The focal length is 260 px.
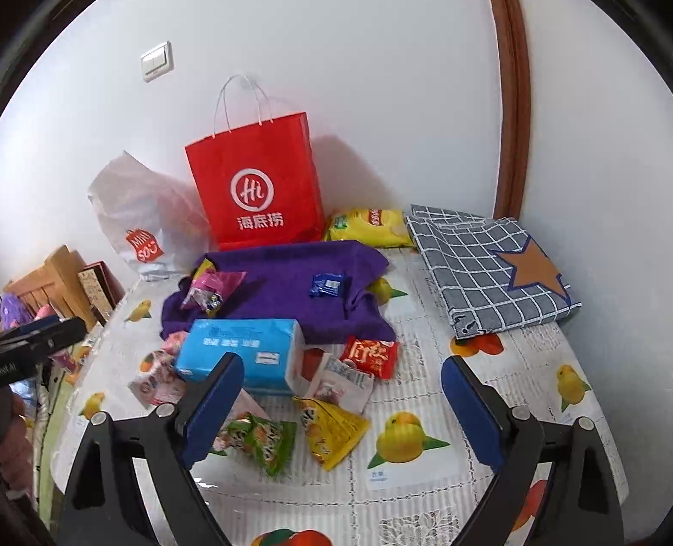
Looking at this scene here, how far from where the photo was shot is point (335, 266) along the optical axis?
1.561 feet

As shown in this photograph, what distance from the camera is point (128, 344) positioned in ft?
1.225

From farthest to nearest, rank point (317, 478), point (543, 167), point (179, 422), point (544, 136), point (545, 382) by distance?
point (543, 167)
point (544, 136)
point (545, 382)
point (317, 478)
point (179, 422)

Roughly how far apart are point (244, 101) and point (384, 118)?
11.77 inches

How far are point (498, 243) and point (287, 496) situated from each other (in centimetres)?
55.0

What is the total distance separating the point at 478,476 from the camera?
17.6 centimetres

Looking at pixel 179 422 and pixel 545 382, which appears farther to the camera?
pixel 545 382

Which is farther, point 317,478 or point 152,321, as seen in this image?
point 152,321

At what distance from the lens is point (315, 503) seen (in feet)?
0.592

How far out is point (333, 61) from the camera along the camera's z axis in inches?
16.01

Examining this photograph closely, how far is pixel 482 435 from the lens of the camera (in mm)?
63

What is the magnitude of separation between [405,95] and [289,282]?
0.453m

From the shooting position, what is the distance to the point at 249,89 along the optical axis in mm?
433

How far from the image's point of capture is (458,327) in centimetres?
31.5

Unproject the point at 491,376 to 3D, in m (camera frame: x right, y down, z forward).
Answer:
(0.194, 0.128, 0.270)

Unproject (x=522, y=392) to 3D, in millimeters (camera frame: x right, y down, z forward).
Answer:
(232, 146, 241)

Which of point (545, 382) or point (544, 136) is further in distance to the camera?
point (544, 136)

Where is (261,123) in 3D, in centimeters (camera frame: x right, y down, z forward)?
(-12.3, -24.6, 37.0)

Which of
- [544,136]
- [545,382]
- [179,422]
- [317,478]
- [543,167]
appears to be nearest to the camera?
[179,422]

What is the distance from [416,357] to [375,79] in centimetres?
52.1

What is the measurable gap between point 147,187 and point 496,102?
0.776 m

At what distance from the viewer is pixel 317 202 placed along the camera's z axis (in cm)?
48.0

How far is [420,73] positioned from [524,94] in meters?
0.240
